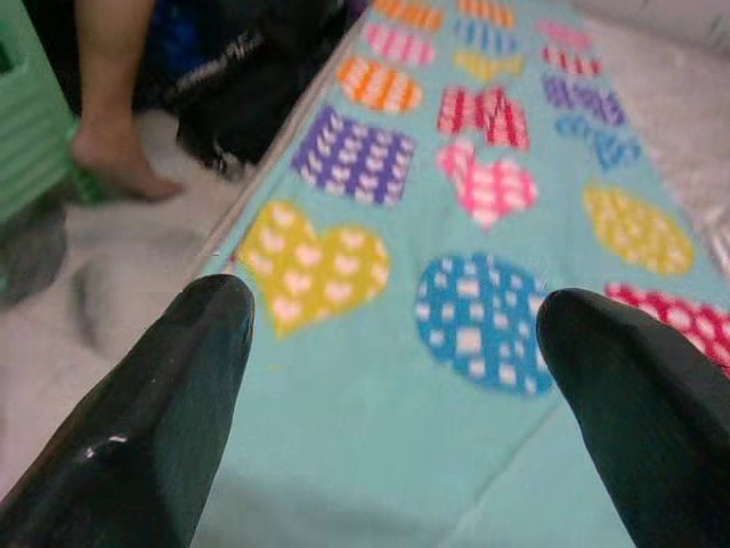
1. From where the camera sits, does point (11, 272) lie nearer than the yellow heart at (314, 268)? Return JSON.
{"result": false}
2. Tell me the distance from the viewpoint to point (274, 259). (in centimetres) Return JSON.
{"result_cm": 35.2}
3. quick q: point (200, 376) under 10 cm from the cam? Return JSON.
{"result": true}
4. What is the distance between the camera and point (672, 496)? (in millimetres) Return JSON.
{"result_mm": 63}
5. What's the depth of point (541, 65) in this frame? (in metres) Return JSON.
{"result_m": 0.833}
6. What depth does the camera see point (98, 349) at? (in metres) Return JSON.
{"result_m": 0.736}
